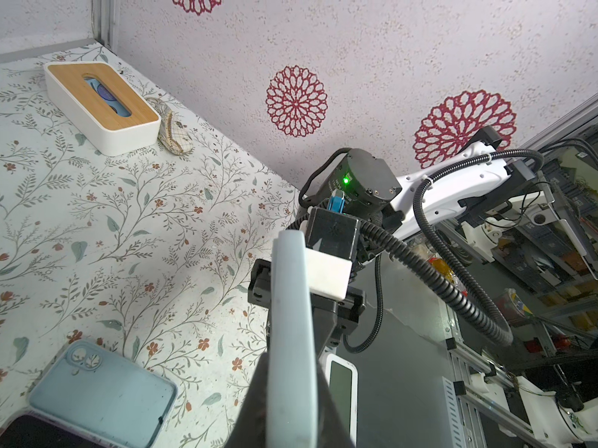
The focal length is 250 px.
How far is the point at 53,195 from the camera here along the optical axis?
1.277 feet

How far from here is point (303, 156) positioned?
0.768m

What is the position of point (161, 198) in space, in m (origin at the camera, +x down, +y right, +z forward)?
(-0.049, -0.278, 0.493)

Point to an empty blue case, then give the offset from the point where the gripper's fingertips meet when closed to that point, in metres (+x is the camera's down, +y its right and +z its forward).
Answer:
[102, 391], offset (0.148, -0.244, 0.213)

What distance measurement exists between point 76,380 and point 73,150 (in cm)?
37.3

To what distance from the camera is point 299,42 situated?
592 mm

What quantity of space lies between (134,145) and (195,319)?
35.7 cm

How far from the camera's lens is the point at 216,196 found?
57.1cm

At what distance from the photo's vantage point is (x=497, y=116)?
602 millimetres

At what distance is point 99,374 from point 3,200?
0.929ft

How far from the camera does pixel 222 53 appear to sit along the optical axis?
64.3 centimetres

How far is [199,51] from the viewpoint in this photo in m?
0.652

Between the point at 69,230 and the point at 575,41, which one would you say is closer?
the point at 69,230

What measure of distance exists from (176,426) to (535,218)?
98.3 cm

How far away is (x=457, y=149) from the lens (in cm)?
66.2

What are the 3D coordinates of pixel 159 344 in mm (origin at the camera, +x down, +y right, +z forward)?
(168, -209, 367)

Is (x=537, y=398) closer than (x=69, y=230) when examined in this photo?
No

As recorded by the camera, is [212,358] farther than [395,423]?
No
